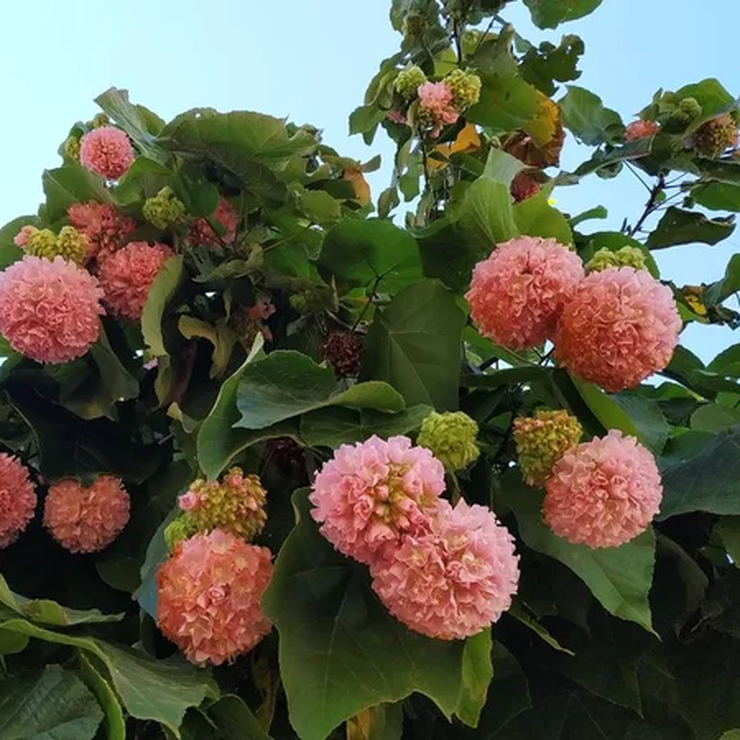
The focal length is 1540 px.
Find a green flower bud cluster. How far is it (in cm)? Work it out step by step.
Location: (227, 504)
Edges: (180, 502), (263, 507)
Size in pixels = √((263 - 180)² + (507 - 502)²) = 83 px
Actual size ≈ 7.8 cm
Distance from the camera = focal length · actual size / size in pixels = 1540 · 7.8 / 83 = 144.7 cm
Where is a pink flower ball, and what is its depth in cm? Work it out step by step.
Location: (451, 573)
Edges: (392, 612), (510, 535)
Size in pixels = √((510 - 392)² + (612 - 535)²) = 141 px
Actual size ≈ 12.0 cm
Distance from the camera = focal length · actual size / size in pixels = 1540 · 12.0 / 141 = 131.1 cm
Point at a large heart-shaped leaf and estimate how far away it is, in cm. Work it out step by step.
Location: (301, 390)
Edges: (237, 390), (400, 395)
Size in pixels = √((400 - 237)² + (395 - 390)²) = 163 px
Actual size ≈ 15.4 cm
Distance from the camera = focal length · actual size / size in pixels = 1540 · 15.4 / 163 = 145.5 cm
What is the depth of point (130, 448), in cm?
172.8
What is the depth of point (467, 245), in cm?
164.6
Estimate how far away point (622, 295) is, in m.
1.464
